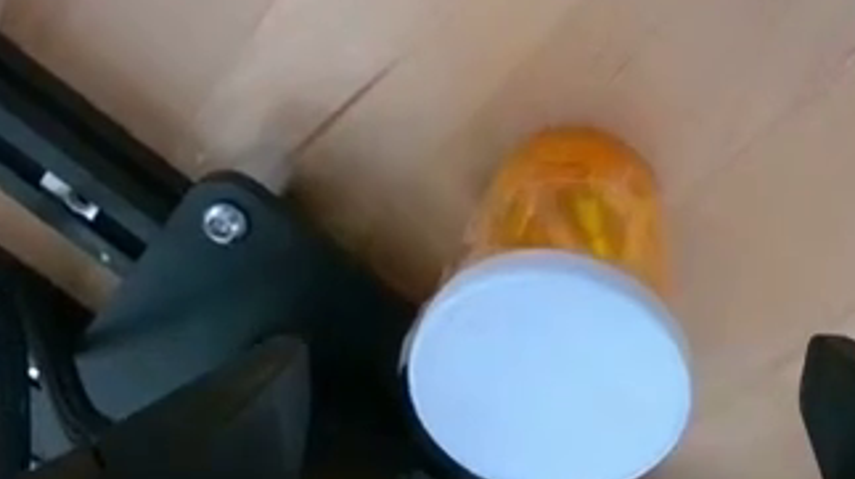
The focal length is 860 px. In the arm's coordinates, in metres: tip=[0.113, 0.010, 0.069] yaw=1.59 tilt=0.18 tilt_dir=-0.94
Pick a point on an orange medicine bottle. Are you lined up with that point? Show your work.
Orange medicine bottle: at (551, 321)
Where the gripper would land: (563, 298)
Offset right in the picture: about -0.002 m
Offset up in the picture: about -0.004 m
Picture right, in the arm's axes = (cos(yaw), sin(yaw)) = (cos(1.59), sin(1.59)) = (-0.019, 1.000)
Picture up, in the arm's axes = (-sin(yaw), cos(yaw)) = (-1.000, -0.019)
Move = offset right * picture right + offset up * picture up = -0.002 * (-0.019, 1.000) + (-0.004) * (-1.000, -0.019) = (0.004, -0.002) m
Goal = tip + move = (0.113, 0.010) + (0.004, -0.002) = (0.117, 0.008) m
Distance to move = sqrt(0.004^2 + (-0.002)^2) = 0.004 m
Lined up (within 0.02 m)? 0.004 < 0.02, so yes
